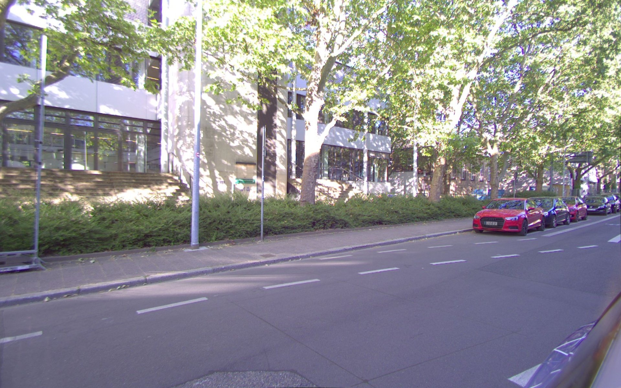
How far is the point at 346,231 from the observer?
11.3 m

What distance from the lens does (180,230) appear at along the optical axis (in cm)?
812

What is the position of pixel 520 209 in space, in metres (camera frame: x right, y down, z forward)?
(8.26, 0.69, 12.37)

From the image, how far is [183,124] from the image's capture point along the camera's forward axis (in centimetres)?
1652

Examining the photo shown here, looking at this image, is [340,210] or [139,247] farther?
[340,210]

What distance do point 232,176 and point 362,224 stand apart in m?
8.30

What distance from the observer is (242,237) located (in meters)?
9.02

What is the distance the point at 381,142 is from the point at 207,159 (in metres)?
21.7

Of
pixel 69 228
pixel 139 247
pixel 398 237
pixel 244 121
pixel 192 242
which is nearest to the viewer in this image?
pixel 69 228

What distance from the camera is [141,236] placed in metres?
7.46

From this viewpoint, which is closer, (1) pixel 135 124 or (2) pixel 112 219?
(2) pixel 112 219

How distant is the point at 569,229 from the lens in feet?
45.9

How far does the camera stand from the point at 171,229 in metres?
8.01

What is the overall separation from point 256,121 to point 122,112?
7.67m

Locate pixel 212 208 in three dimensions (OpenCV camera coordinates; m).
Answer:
(-2.95, 0.53, 10.05)

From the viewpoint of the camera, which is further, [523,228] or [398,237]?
[523,228]

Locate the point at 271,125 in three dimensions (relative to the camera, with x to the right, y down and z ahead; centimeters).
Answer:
(-206, -372, 1919)

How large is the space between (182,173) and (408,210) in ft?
37.0

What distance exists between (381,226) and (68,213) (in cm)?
1024

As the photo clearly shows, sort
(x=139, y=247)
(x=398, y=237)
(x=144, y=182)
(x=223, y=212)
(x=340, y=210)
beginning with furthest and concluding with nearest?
(x=144, y=182), (x=340, y=210), (x=398, y=237), (x=223, y=212), (x=139, y=247)

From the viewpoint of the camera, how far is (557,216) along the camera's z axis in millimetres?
15228

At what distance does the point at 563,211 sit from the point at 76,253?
64.0 feet

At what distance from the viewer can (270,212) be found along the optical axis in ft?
34.0
